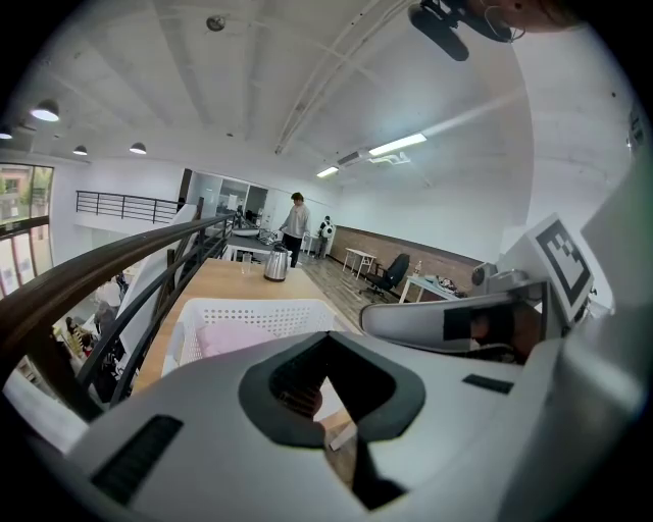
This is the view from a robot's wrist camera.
The estimated depth of the spot at pixel (250, 197) from the camera is 16.1 feet.
The spot at pixel (334, 197) sits 17.5 feet from the camera.
In this image, the depth of the spot at pixel (332, 260) is roughly 16.8 feet.
In the comparison between the spot at pixel (280, 143) and the spot at pixel (274, 288), the closer to the camera is the spot at pixel (274, 288).
Seen from the camera, the spot at pixel (323, 124) lies at a depth of 8.5 feet.
